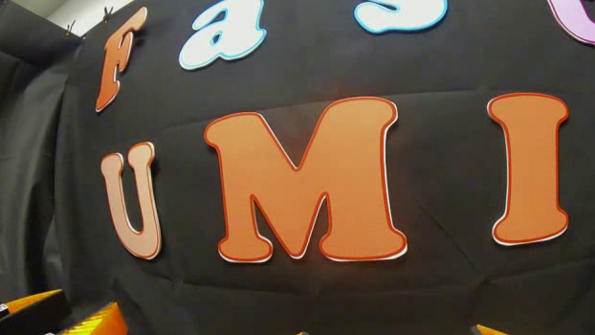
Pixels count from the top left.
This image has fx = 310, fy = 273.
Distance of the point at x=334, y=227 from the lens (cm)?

About 49.3 centimeters

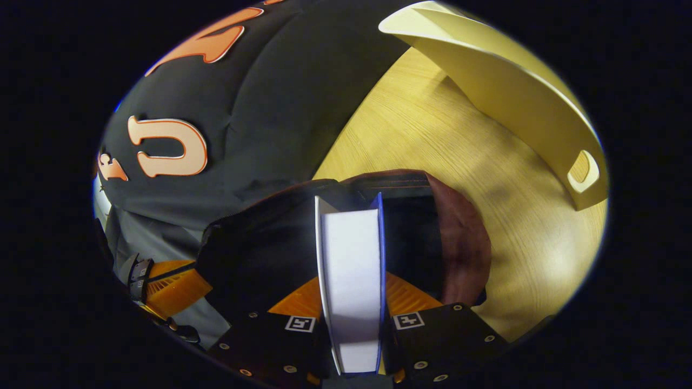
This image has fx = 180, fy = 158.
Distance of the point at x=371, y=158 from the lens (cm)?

About 37.5 centimeters

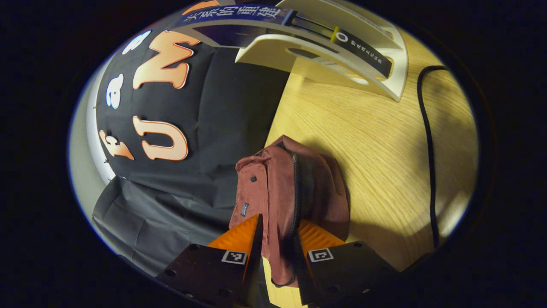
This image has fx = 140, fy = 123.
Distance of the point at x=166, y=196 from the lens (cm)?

About 71.7 centimeters

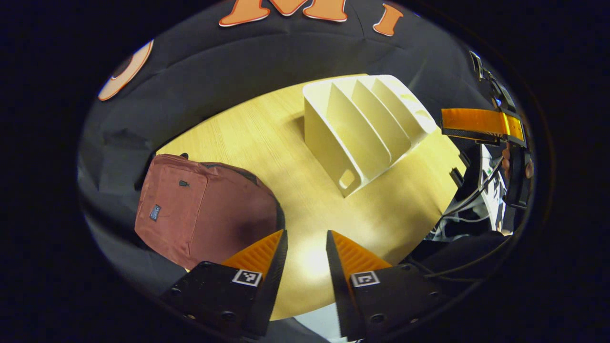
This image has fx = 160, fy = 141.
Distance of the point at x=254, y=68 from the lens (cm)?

About 37.1 centimeters

